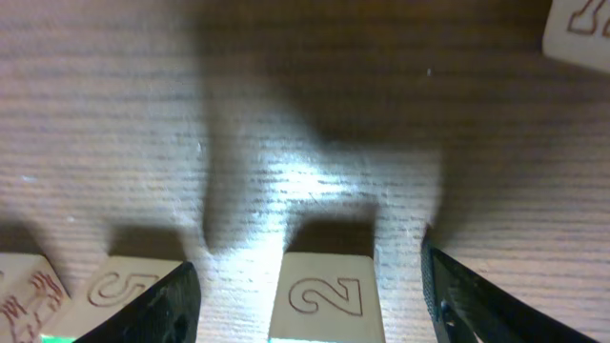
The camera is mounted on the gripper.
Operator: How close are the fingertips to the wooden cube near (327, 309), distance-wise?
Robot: 1.3 cm
